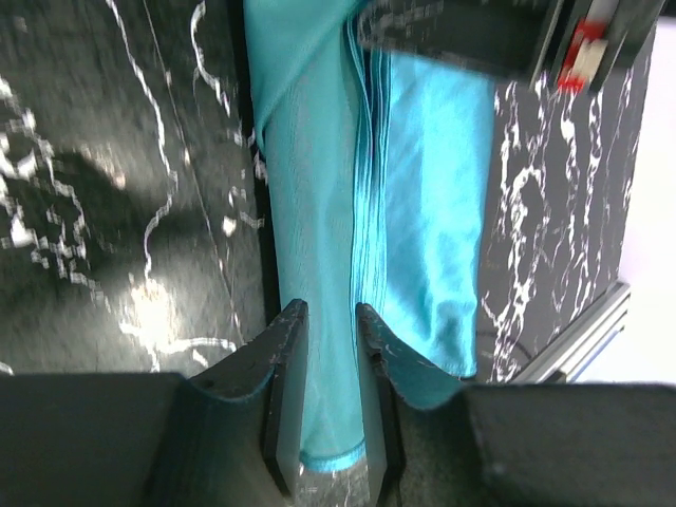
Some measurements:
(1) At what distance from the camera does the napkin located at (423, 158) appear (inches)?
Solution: I'd estimate 10 in.
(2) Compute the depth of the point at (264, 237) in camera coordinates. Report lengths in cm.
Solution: Depth: 20 cm.
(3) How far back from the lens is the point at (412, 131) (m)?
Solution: I'd say 0.23 m.
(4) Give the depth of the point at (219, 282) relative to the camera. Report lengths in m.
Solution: I'd say 0.19 m.
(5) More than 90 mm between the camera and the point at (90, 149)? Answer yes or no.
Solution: Yes.
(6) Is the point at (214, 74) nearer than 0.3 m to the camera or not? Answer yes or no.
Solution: Yes.
